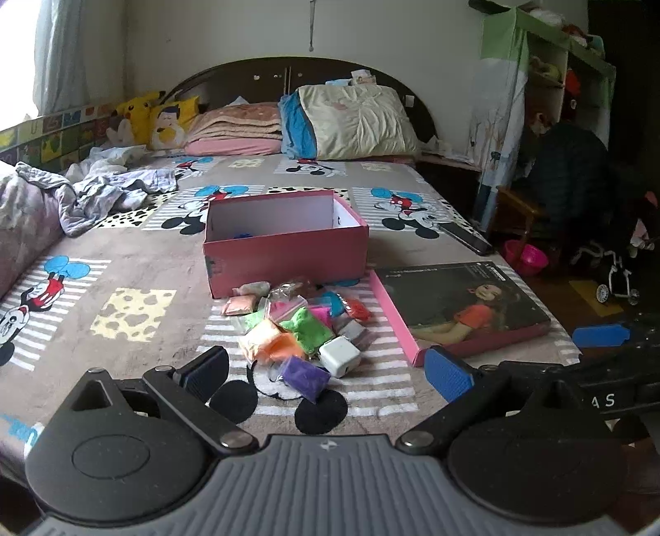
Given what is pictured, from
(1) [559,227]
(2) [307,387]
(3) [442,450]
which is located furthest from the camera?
(1) [559,227]

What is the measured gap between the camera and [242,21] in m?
1.481

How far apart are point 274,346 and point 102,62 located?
2189 millimetres

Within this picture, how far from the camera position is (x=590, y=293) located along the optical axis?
152.9 centimetres

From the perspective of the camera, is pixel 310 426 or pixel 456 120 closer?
pixel 310 426

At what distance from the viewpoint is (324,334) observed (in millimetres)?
421

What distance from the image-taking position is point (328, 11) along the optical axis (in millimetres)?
1479

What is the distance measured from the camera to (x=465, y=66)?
5.442 ft

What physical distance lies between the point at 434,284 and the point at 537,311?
20.4cm

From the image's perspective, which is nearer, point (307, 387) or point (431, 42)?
point (307, 387)

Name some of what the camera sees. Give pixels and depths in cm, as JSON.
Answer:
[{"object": "open pink box", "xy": [284, 243], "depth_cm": 48.9}, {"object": "white charger cube", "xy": [340, 357], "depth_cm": 38.7}, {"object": "purple bag", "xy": [305, 377], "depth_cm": 36.5}]

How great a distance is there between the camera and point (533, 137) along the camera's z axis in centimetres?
154.0

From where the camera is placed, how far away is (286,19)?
59.00 inches

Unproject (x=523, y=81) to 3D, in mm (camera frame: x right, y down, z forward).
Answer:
(1184, -1164, 1303)

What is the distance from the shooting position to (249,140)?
1447 millimetres

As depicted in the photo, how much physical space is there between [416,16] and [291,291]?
215.0 centimetres

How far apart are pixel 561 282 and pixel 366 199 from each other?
63.07 inches

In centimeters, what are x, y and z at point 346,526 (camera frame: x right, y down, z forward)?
(0.3, 4.0, 3.7)
